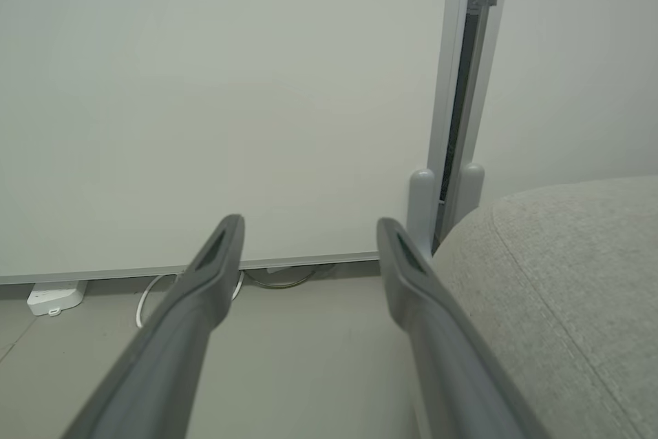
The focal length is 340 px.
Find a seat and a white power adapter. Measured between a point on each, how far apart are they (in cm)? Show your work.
Seat: pixel (619, 295), depth ≈ 17.0 cm
White power adapter: pixel (54, 298), depth ≈ 64.2 cm
Gap in the image plane ≈ 67.5 cm
Depth gap = 64.2 - 17.0 = 47.2 cm
Straight-line distance = √(gap in the image plane² + depth gap²) = √(67.5² + 47.2²) = 82.4 cm
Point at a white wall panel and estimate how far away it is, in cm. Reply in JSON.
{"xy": [151, 100], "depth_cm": 46.8}
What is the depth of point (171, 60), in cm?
44.2
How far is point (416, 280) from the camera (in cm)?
8.0
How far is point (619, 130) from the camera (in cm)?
52.3
